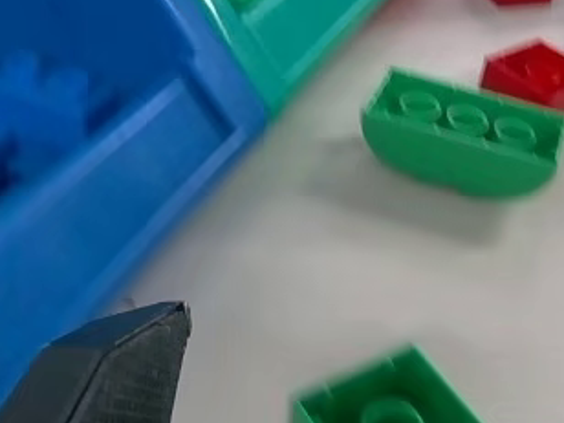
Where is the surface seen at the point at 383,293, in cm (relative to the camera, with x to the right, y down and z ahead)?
(2.9, 2.4, 20.3)

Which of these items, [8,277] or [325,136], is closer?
[8,277]

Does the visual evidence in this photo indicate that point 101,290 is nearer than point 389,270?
Yes

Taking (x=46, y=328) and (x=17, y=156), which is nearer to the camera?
(x=46, y=328)

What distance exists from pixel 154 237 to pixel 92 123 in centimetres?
4.8

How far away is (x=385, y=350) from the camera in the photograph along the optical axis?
0.186 m

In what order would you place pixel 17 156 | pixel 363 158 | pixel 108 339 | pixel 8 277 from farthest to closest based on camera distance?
pixel 363 158 > pixel 17 156 > pixel 8 277 > pixel 108 339

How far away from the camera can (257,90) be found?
0.650 feet

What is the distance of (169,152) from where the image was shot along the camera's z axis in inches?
6.80

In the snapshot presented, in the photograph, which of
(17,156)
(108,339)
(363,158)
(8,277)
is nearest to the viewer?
(108,339)

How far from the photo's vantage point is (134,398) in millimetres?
83

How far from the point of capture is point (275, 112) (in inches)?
7.96

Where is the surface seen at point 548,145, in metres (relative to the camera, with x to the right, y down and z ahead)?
(0.082, -0.021, 0.217)

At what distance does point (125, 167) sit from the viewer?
16.2 centimetres

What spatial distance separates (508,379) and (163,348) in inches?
4.47

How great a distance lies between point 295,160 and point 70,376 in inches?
6.98

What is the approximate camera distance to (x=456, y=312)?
7.80 inches

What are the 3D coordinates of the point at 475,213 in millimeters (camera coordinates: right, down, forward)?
(63, 0, 232)

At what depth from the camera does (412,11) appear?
0.333 m

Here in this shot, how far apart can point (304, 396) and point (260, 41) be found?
0.361 feet

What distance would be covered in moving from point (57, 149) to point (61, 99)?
0.043 ft

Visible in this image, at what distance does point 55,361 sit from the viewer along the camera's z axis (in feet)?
0.256

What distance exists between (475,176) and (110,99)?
0.349 feet
